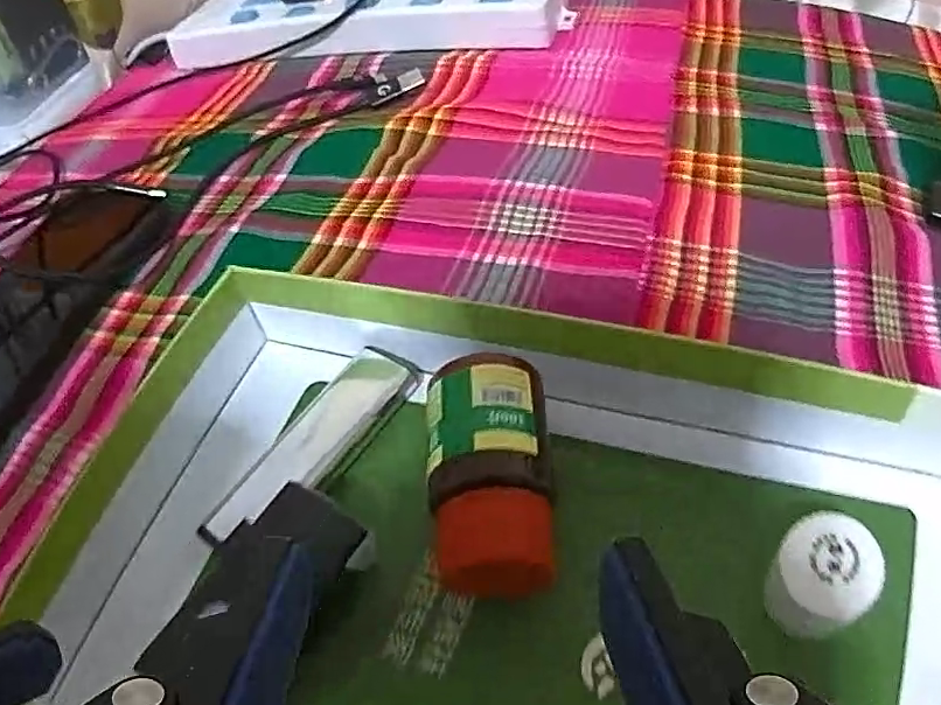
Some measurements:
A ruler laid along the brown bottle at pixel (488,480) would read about 6.0 centimeters.
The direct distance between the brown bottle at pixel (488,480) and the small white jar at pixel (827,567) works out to 8.1 centimeters.
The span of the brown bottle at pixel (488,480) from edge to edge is 2.8 centimeters.
